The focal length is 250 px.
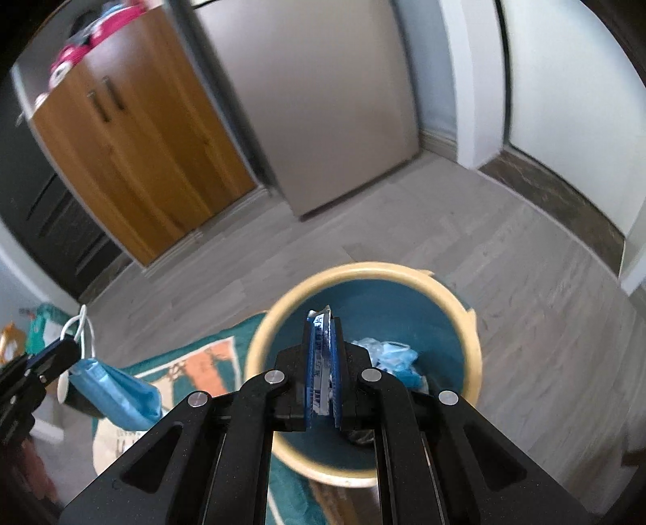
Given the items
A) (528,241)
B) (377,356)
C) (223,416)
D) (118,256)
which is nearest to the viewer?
(223,416)

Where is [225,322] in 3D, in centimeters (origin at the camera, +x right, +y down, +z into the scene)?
(-28.3, 15.8, 67.0)

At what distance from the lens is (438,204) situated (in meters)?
0.706

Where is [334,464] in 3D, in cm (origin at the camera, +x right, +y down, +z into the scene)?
(1.1, 19.9, 19.4)

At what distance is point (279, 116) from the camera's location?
0.562m

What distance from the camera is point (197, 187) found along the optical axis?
0.788 metres

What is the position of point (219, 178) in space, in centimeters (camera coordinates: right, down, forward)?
(-38.0, -32.6, 81.5)

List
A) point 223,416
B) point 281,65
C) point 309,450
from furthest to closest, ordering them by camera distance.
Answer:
point 281,65, point 309,450, point 223,416

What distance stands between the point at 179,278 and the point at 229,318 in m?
0.377

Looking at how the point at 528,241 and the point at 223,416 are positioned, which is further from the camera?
the point at 528,241

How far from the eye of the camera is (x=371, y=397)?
73mm

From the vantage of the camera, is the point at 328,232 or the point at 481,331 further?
the point at 328,232

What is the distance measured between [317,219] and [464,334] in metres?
0.660

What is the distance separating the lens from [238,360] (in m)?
0.307

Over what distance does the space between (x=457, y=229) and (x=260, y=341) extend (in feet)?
1.984

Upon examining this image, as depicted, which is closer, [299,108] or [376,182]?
[299,108]

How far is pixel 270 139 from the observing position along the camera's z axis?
1.949 ft

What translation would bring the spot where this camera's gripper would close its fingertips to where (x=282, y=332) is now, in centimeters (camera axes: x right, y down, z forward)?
(-5.4, 4.8, 18.3)

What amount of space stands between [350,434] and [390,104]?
2.932 feet

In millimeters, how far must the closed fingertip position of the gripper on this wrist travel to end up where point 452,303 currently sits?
181

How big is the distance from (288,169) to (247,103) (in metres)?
0.229

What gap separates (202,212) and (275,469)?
2.904 ft

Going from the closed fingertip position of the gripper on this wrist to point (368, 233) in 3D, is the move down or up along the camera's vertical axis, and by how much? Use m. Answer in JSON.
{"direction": "up", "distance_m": 0.135}

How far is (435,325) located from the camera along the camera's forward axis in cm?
28.7

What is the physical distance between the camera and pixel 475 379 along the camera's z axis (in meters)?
0.189

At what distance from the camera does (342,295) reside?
0.337 metres

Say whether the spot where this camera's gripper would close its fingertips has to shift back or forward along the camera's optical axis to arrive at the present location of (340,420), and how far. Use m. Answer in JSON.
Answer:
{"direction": "back", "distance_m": 0.062}
